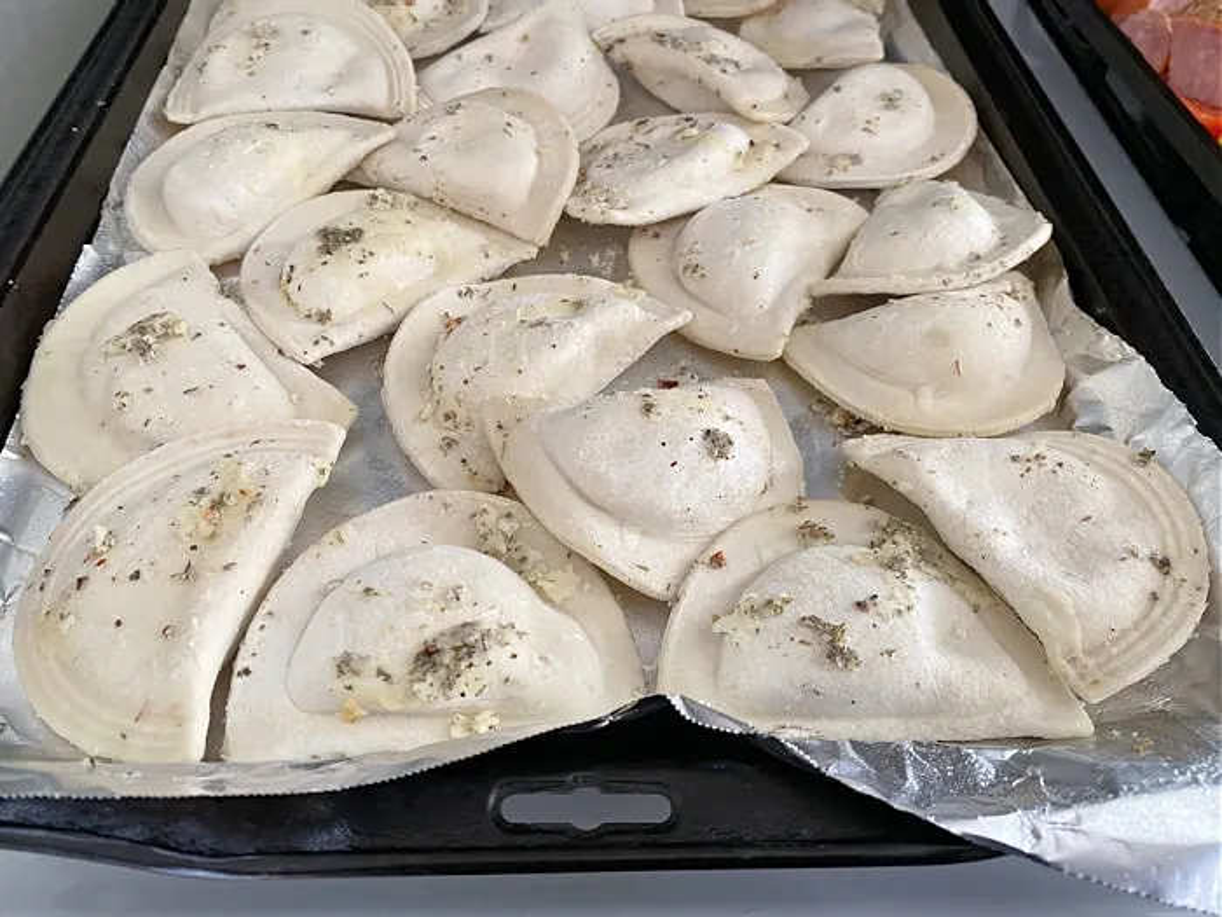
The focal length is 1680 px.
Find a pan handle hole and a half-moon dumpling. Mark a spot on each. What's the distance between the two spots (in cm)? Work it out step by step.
Pan handle hole: at (585, 809), depth ≈ 43.6 cm
Half-moon dumpling: at (854, 636), depth ≈ 45.3 cm
Difference in the image plane ≈ 8.4 cm
Depth difference = 45.3 − 43.6 = 1.7 cm
Straight-line distance = √(difference in the image plane² + depth difference²) = √(8.4² + 1.7²) = 8.6 cm
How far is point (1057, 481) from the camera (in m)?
0.486
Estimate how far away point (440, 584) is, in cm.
46.3
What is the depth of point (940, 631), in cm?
46.1
